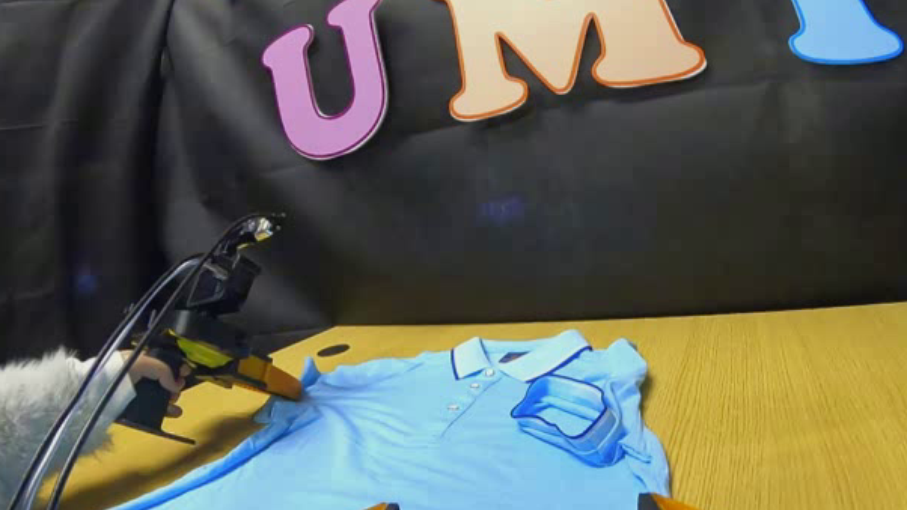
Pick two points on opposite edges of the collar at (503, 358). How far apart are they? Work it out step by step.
Actual span ≈ 15.0 cm
Edges: (452, 363), (579, 353)
Span in the image = sqrt((579 - 452)^2 + (363 - 353)^2) = 127 px
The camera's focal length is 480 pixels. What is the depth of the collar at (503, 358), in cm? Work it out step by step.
Depth = focal length * actual span / span in the image = 480 * 15.0 / 127 = 56.7 cm
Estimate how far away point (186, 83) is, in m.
0.794
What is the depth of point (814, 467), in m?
0.256
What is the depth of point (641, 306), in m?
0.675
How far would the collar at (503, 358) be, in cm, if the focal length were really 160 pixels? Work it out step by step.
Depth = focal length * actual span / span in the image = 160 * 15.0 / 127 = 18.9 cm
